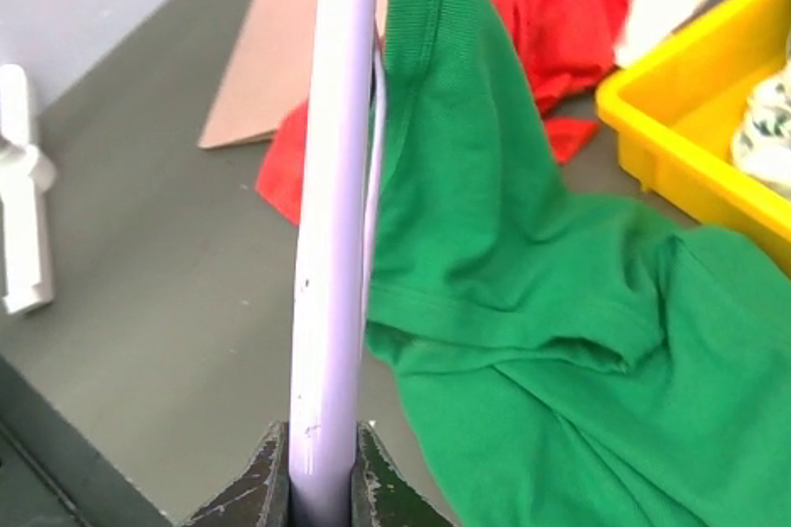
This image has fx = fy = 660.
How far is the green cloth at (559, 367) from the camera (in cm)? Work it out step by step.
True span: about 19.9 cm
Endpoints: (439, 483), (705, 229)
Span in the image = sqrt((705 - 439)^2 + (483 - 229)^2) = 368 px
Depth = focal length * true span / span in the image = 660 * 19.9 / 368 = 35.7 cm
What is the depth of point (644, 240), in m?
0.378
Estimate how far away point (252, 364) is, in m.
0.447
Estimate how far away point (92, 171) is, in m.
0.619
